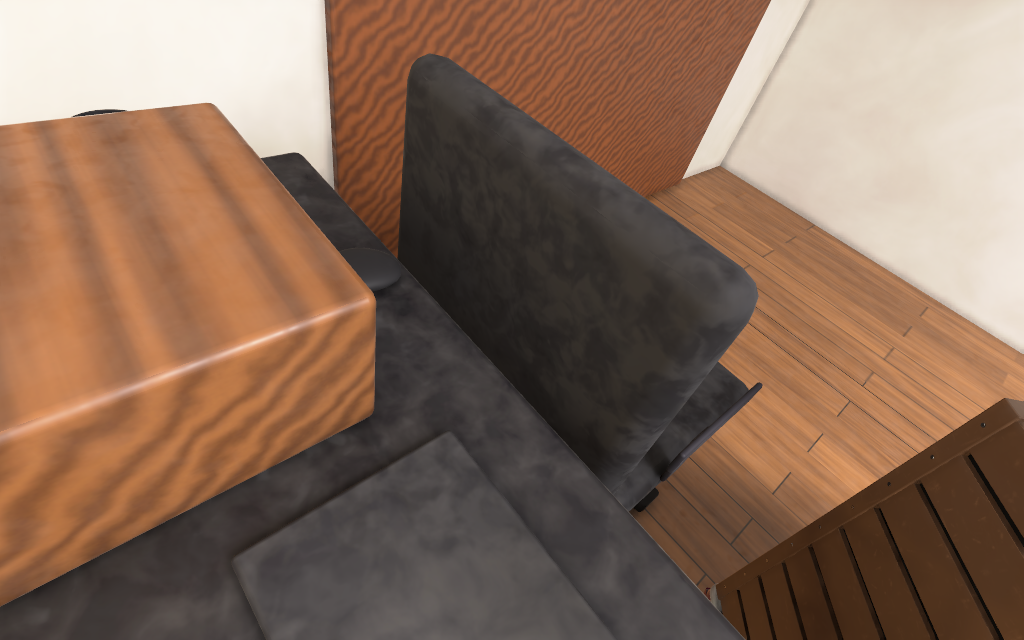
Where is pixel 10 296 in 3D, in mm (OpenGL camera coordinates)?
(-340, 16, -345)

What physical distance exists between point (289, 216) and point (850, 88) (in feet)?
9.075

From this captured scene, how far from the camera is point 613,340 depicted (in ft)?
1.746

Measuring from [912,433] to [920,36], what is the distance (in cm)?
163.9

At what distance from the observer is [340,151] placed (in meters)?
1.232

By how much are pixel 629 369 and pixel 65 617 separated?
50.7 cm

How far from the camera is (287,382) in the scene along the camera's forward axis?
0.410 metres

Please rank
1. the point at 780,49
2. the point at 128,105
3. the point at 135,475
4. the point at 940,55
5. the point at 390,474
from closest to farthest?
the point at 135,475
the point at 390,474
the point at 128,105
the point at 940,55
the point at 780,49

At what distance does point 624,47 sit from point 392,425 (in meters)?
1.588

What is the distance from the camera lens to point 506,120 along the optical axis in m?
0.558

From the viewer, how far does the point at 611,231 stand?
1.589 ft

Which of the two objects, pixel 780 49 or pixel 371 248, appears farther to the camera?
pixel 780 49

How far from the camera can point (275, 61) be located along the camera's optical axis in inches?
40.68

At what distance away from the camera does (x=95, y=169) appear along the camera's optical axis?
450 mm

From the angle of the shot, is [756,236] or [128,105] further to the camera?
[756,236]

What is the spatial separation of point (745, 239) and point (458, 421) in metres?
2.259

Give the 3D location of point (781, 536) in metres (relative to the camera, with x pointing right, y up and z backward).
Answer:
(0.730, -0.586, -1.375)

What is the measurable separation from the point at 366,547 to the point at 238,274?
0.819 feet

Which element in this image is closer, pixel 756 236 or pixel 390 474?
pixel 390 474

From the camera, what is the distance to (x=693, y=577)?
1248 millimetres

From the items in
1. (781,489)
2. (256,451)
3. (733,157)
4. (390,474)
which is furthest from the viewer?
(733,157)

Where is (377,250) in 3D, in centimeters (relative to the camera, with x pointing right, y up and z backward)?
(-18.5, 9.5, -69.7)

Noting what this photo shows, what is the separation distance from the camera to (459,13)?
3.927ft
